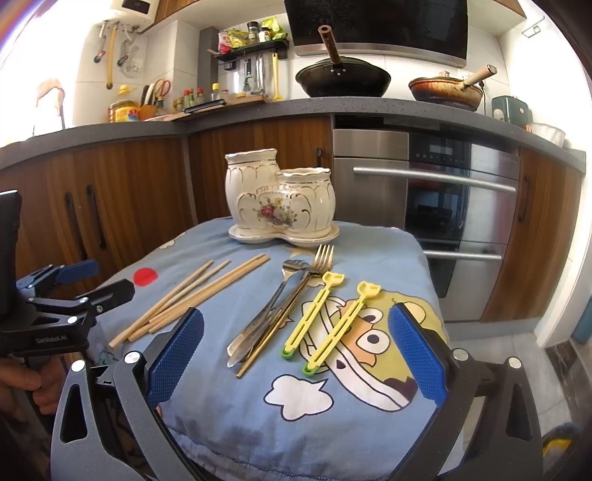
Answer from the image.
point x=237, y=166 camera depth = 32 centimeters
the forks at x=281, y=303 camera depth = 22 centimeters
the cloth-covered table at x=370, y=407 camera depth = 11 centimeters
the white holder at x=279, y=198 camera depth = 32 centimeters
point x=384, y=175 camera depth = 51 centimeters
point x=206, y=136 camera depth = 62 centimeters
